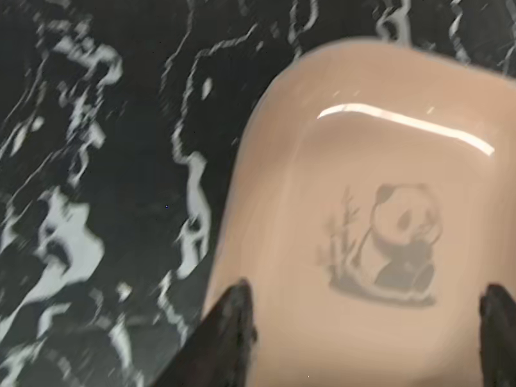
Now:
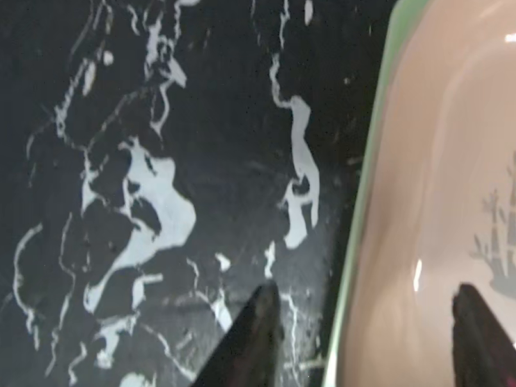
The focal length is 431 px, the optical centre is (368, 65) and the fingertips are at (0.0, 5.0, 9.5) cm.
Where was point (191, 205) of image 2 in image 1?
[100, 243]
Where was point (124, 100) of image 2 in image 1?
[48, 157]
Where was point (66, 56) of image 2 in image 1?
[0, 122]
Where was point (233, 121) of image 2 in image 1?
[141, 173]
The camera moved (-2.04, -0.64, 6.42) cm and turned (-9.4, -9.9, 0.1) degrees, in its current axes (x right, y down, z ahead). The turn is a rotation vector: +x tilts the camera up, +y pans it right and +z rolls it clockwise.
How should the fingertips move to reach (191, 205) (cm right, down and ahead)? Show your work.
In image 1: (100, 243)
Lens distortion: small
With the camera's turn undone = (100, 243) rotated by (9.4, 9.9, -0.1) degrees = (204, 154)
Parallax in y = 154 − 205 = -51 px
Pixels from centre = 154 − 65 = 89 px
Depth = (focal length × move down − pixels from centre × move ahead) / parallax = (431 × (-0.64) − 89 × 6.42) / (-51) = (-275.84 − 571.38) / (-51) = -847.22 / (-51) = 16.6 cm
Right of the camera ≈ -6.8 cm
Down from the camera ≈ 5.0 cm
Offset = (right, down, depth) − fingertips = (-6.8, 5.0, 16.6) − (0.0, 5.0, 9.5) = (-6.8, 0.0, 7.1) cm
Between the fingers? no
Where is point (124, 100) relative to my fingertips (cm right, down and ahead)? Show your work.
In image 1: (48, 157)
Lens distortion: small
With the camera's turn undone = (48, 157) rotated by (9.4, 9.9, -0.1) degrees = (156, 80)
Parallax in x = 156 − 124 = 32 px
Pixels from centre = 156 − 368 = -212 px
Depth = (focal length × move right − pixels from centre × move ahead) / parallax = (431 × (-2.04) − (-212) × 6.42) / 32 = (-879.24 − (-1361.04)) / 32 = 481.8 / 32 = 15.1 cm
Right of the camera = (x − centre x) × depth / focal length = (124 − 368) × 15.1 / 431 = -8.5 cm
Down from the camera = (y − centre y) × depth / focal length = (100 − 65) × 15.1 / 431 = 1.2 cm
Offset = (right, down, depth) − fingertips = (-8.5, 1.2, 15.1) − (0.0, 5.0, 9.5) = (-8.5, -3.8, 5.6) cm
Between the fingers? no
